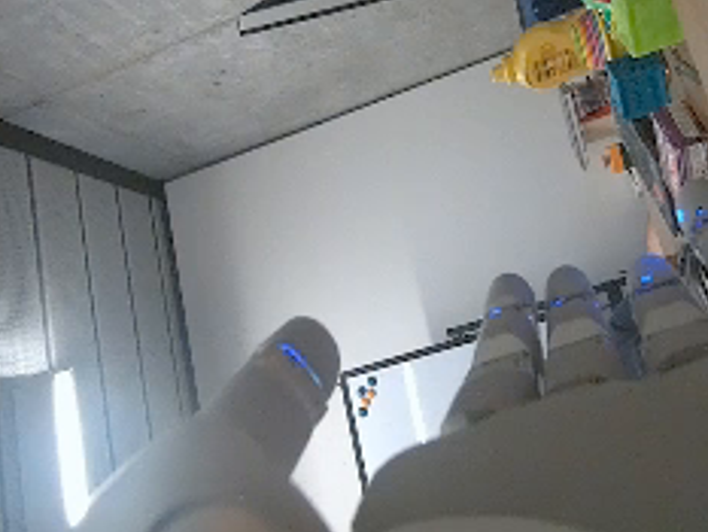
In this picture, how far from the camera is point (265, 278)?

2422 millimeters

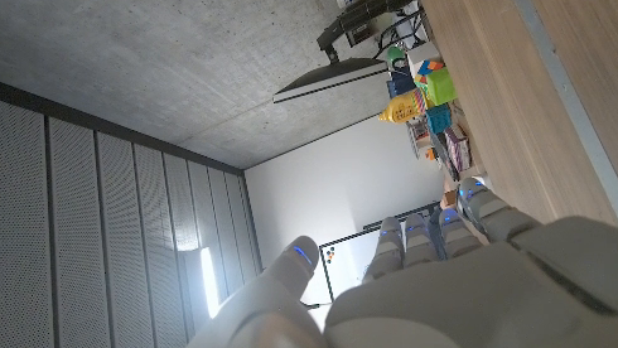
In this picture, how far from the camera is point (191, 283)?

1755 millimeters

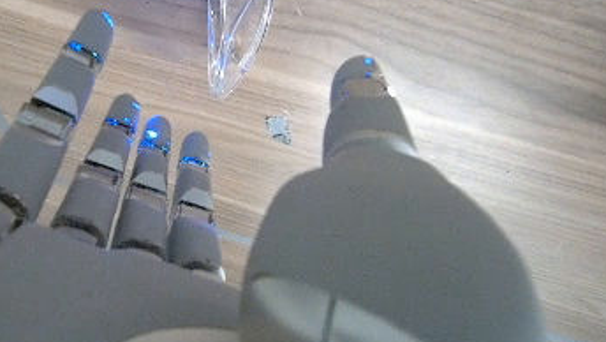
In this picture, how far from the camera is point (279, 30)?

208 millimeters

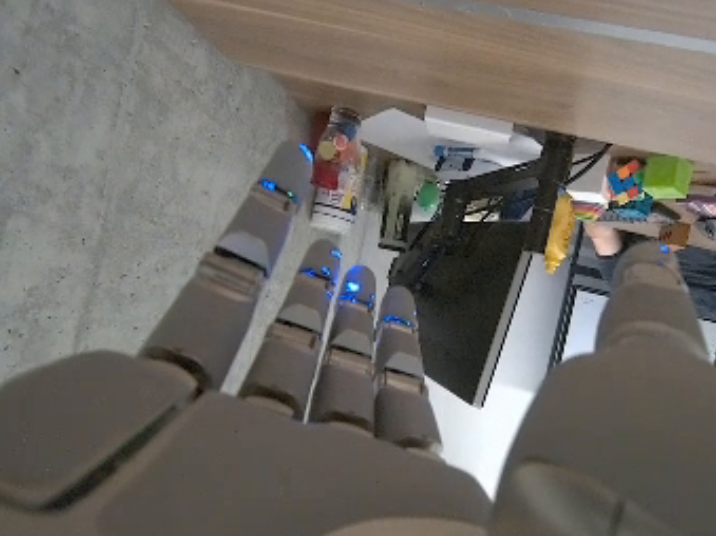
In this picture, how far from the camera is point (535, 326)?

2161 millimeters

